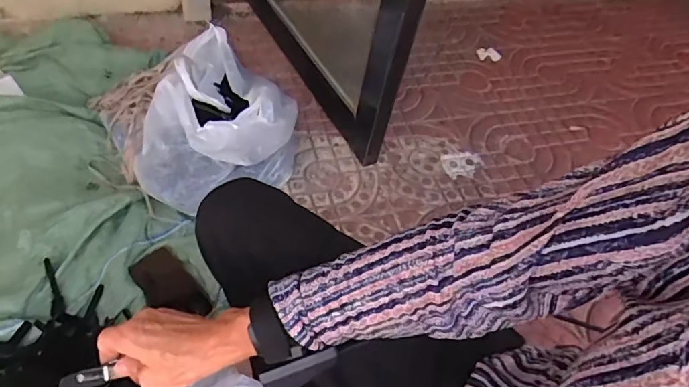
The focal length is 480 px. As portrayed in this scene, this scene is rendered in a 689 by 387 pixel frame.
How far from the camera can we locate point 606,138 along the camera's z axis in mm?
1385

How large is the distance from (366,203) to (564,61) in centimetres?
103.5

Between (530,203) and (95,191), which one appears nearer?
(530,203)

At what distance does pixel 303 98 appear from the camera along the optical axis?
125.0 centimetres

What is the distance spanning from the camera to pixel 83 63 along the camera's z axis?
3.595ft

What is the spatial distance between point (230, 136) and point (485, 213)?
56.6cm

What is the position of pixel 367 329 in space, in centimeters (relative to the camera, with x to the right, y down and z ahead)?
(1.7, 10.7, 38.4)

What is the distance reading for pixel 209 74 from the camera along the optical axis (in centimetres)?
104.7

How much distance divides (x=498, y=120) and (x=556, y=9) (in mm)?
871

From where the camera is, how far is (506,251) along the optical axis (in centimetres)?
32.1

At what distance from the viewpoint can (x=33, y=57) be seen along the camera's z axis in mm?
1066

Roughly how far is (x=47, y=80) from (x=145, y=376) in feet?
3.163

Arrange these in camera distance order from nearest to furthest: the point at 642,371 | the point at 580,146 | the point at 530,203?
the point at 642,371
the point at 530,203
the point at 580,146

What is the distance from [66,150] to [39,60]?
27.9 centimetres

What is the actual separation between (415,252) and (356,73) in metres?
0.976

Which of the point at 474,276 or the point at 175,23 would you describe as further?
the point at 175,23

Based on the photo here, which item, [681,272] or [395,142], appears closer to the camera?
[681,272]

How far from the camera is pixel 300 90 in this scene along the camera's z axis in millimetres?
1255

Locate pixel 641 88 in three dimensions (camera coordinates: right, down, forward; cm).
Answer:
(97.4, -34.8, 166.1)

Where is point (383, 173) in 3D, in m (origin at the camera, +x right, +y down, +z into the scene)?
(0.087, -0.047, 1.131)

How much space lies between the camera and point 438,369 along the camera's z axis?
0.433m

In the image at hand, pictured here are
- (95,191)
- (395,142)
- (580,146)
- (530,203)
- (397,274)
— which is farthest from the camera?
(580,146)

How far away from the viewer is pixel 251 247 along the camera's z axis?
0.459 meters
